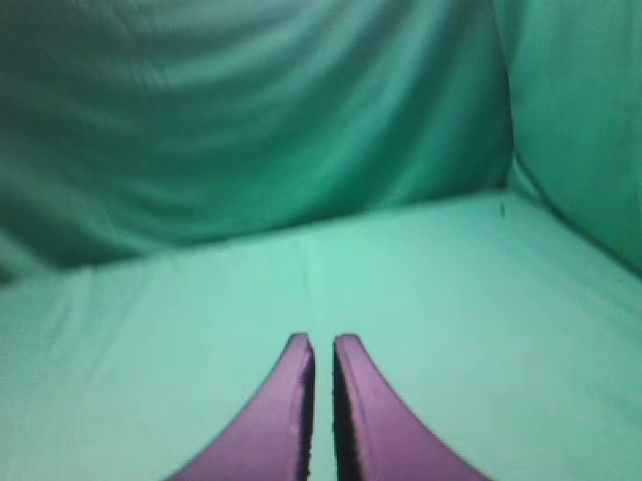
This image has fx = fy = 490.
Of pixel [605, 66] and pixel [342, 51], pixel [342, 51] is higher.
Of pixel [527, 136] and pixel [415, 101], pixel [527, 136] is lower.
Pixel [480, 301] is 0.0cm above the table.
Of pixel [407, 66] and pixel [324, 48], pixel [407, 66] is lower.
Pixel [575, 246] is 0.0cm above the table.
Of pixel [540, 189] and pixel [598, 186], pixel [598, 186] is higher.
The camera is 30.2cm above the table.
